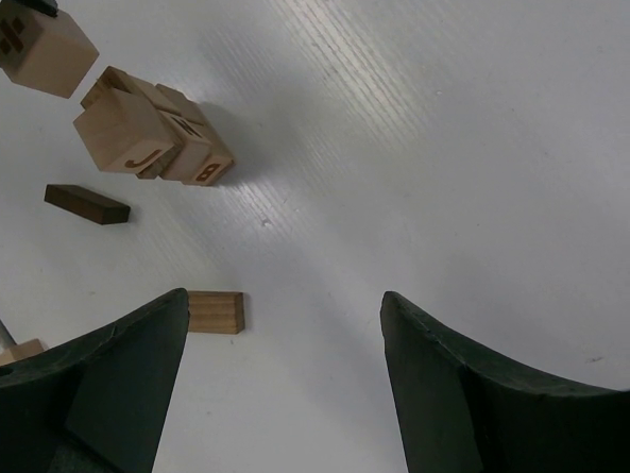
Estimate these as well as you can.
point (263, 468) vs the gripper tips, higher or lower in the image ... Lower.
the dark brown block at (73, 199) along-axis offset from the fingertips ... 154 mm.
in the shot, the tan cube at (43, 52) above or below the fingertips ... Above.
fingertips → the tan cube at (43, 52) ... 150 mm.
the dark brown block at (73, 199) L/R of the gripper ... Left.
